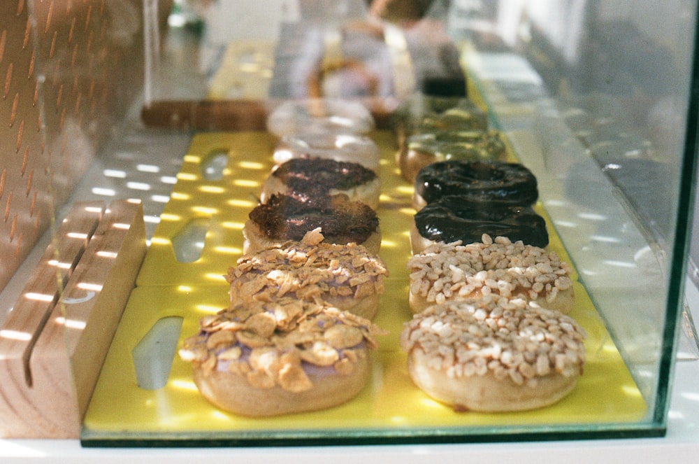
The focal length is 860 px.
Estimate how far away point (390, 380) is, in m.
0.391
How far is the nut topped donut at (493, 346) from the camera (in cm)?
39.2
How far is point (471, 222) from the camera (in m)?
0.516
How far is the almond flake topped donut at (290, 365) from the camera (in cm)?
38.6
